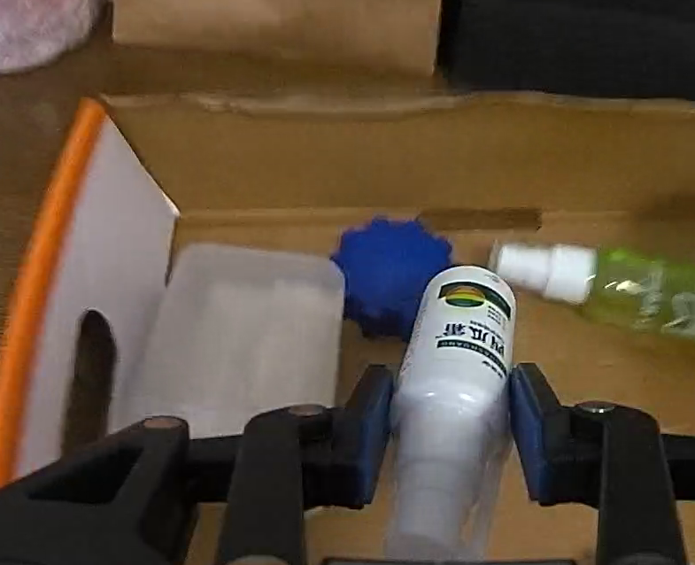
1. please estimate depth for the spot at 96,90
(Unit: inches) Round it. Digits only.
14
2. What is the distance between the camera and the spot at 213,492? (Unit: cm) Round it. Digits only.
10
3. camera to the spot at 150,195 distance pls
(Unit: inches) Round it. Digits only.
11
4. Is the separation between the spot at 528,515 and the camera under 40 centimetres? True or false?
true
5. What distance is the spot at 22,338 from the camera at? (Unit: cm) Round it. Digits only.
17
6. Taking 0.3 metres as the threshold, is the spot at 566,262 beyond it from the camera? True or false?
false
